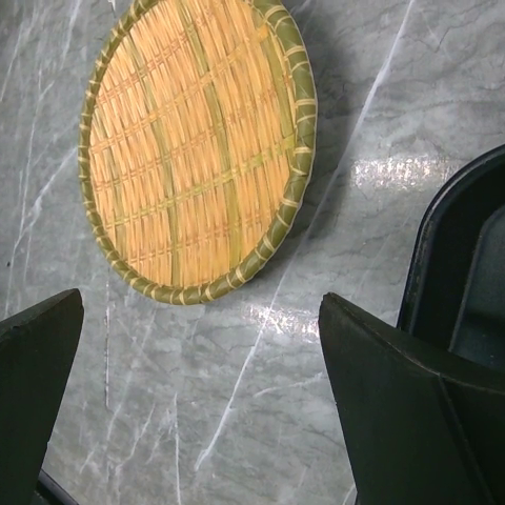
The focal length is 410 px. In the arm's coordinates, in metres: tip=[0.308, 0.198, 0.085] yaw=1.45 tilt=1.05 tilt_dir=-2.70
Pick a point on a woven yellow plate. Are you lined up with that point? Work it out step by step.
Woven yellow plate: at (198, 125)
Going straight down, the gripper lands at: (305, 282)
Offset right in the image ≈ -0.062 m
Offset up in the image ≈ 0.084 m
Image right, in the arm's axes = (cos(yaw), sin(yaw)) = (cos(1.45), sin(1.45)) = (0.121, 0.993)
Image up, in the arm's axes = (-sin(yaw), cos(yaw)) = (-0.993, 0.121)
Move = offset right × image right + offset up × image up = -0.062 × (0.121, 0.993) + 0.084 × (-0.993, 0.121) = (-0.091, -0.051) m
New position = tip + move = (0.308, 0.198) + (-0.091, -0.051) = (0.217, 0.147) m
Length of the move = √((-0.091)² + (-0.051)²) = 0.104 m
Lined up (within 0.02 m)? 0.104 ≥ 0.02, so no
